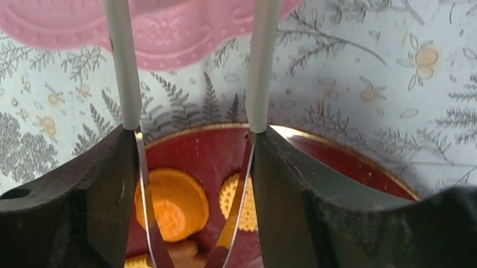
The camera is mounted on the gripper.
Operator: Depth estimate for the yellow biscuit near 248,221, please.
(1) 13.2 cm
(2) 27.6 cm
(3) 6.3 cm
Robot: 2
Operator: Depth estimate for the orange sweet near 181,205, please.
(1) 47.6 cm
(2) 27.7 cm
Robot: 2
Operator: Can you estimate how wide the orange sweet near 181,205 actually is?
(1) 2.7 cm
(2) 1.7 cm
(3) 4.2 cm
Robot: 3
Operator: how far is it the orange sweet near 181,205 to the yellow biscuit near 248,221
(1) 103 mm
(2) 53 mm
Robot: 2
